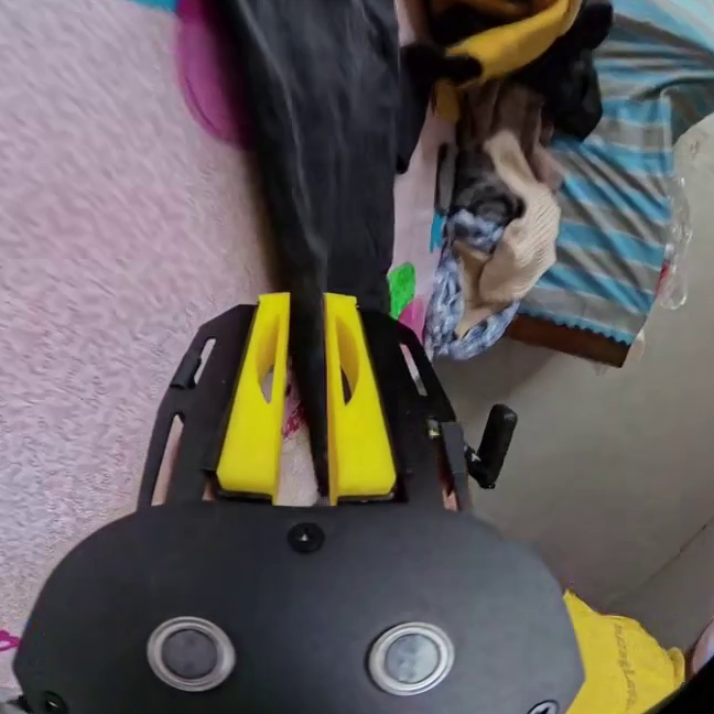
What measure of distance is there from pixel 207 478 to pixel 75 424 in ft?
0.32

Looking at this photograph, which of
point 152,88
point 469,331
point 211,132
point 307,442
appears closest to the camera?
point 152,88

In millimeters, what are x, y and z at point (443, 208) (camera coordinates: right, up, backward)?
(142, 222, -441)

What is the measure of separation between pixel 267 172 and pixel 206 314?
0.08 m

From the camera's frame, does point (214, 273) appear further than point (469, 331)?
No

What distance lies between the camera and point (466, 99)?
39.2cm

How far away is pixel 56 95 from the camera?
4.4 cm

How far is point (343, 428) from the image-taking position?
3.10 inches

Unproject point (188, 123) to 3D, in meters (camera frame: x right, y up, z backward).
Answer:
(-0.069, 0.099, -0.094)

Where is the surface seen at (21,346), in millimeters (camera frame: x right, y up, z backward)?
(-123, -3, -71)

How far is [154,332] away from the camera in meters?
0.12

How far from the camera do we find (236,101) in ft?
0.35

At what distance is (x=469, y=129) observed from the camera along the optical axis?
43.3 cm

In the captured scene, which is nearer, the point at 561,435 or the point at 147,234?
the point at 147,234

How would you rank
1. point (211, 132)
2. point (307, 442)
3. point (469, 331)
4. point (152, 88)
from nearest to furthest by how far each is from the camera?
point (152, 88) → point (211, 132) → point (307, 442) → point (469, 331)

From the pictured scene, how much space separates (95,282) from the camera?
91 millimetres

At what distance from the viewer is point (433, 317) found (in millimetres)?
507

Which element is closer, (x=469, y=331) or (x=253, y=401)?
(x=253, y=401)

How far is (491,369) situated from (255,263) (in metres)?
1.43

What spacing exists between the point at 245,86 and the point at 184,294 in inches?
4.34

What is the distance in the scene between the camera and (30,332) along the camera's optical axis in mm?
73

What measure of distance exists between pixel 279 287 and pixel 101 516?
0.18 m

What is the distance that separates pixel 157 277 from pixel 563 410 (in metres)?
1.65
